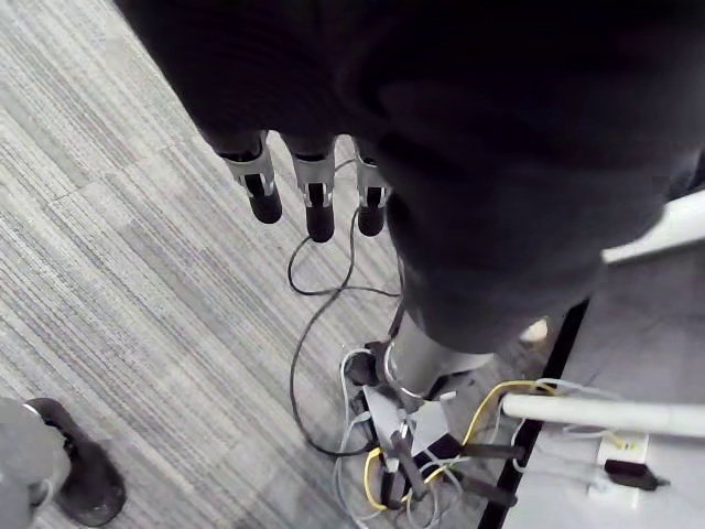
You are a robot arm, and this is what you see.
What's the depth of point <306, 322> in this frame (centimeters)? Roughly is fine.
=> 67 centimeters
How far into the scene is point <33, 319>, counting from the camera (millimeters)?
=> 472 millimeters
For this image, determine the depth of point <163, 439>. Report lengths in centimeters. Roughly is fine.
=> 51 centimeters
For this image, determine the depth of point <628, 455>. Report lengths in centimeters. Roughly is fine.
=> 64 centimeters
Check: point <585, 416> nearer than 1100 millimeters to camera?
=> yes
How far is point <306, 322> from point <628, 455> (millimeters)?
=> 693 millimeters
